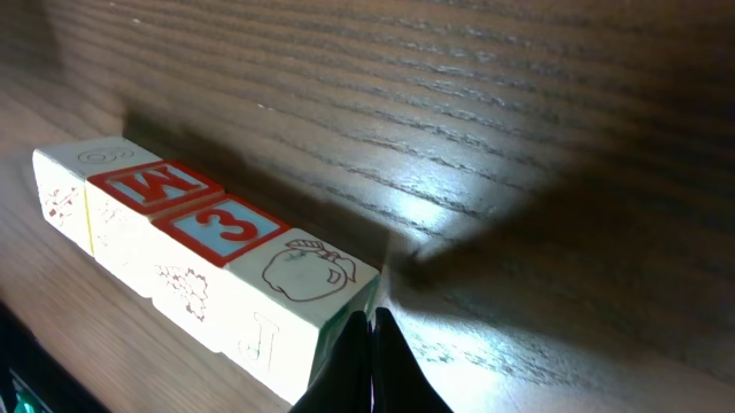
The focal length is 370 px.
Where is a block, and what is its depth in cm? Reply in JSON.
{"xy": [72, 161], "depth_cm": 12.3}
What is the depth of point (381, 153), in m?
0.092
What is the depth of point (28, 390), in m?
0.280
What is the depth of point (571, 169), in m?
0.073
